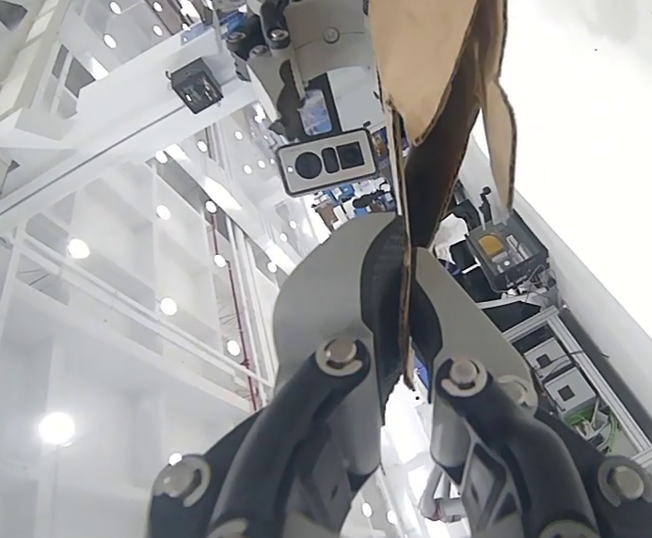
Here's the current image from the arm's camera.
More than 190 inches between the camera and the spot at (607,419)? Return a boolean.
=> false
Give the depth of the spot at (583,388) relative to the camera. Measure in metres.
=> 2.719 metres
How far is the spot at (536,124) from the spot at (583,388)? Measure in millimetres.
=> 2827 millimetres
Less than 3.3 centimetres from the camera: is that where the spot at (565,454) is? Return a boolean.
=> false
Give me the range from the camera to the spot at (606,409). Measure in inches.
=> 104.4 inches
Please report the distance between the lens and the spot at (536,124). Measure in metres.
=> 0.486 metres
